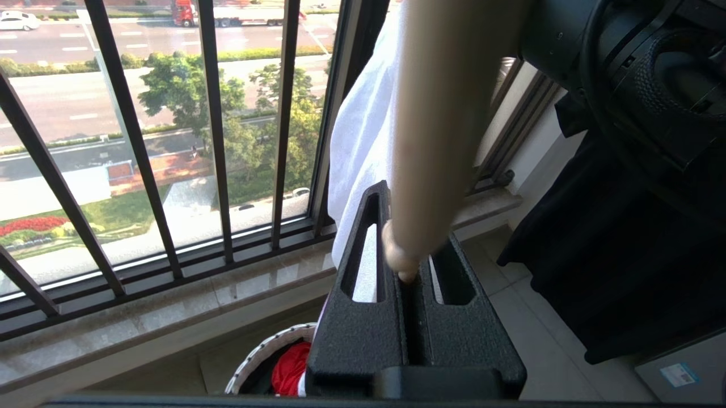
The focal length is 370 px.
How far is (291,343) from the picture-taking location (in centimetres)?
84.5

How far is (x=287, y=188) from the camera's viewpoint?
856 millimetres

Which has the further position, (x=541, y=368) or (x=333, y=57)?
(x=541, y=368)

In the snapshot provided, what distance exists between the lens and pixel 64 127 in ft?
1.617

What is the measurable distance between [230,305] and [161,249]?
193mm

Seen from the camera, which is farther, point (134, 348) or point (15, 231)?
point (134, 348)

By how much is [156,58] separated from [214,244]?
0.448m

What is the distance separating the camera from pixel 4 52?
405mm

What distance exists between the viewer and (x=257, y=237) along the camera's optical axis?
2.847ft

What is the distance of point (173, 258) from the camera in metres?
0.737

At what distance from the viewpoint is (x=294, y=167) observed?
81.8cm

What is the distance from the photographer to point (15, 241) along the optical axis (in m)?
0.585

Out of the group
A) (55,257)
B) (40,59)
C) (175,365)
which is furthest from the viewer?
(175,365)

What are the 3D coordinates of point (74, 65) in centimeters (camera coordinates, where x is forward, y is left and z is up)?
(44.6, 36.0, 17.8)

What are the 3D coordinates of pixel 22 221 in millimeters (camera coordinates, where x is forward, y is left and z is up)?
(566, 535, -18)

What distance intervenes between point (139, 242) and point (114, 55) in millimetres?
406

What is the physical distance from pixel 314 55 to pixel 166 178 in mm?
332
